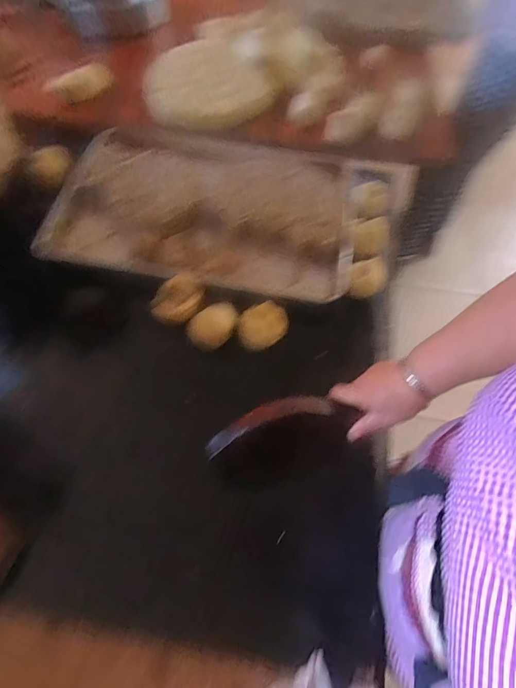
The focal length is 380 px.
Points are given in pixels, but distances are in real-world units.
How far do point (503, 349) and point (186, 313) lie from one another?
48.0 cm

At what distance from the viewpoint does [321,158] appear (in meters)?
0.872

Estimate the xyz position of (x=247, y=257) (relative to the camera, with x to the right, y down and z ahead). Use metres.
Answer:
(-0.022, -0.182, 0.789)

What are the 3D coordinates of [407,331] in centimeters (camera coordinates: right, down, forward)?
(63.7, -5.4, 160.5)

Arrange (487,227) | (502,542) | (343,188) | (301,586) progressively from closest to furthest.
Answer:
(502,542)
(301,586)
(343,188)
(487,227)

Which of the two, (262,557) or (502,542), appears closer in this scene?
(502,542)

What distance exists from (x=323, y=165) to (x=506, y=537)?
848 mm

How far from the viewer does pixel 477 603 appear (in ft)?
0.715

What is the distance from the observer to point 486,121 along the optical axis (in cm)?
113.1

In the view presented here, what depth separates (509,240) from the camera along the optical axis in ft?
6.544

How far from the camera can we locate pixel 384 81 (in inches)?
45.08

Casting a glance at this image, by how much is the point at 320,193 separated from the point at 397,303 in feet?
3.196

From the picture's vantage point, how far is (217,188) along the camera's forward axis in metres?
0.835

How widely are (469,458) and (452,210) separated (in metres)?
1.583

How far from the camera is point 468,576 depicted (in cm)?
23.0

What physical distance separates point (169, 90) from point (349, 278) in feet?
2.223

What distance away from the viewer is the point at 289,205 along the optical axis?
0.791m

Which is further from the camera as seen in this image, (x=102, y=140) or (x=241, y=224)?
(x=102, y=140)

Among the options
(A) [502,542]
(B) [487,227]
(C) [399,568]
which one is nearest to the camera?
(A) [502,542]

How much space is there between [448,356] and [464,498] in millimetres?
212

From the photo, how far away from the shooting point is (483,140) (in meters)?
1.181

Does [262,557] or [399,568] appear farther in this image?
[262,557]

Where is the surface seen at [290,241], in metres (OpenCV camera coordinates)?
(0.069, -0.215, 0.789)
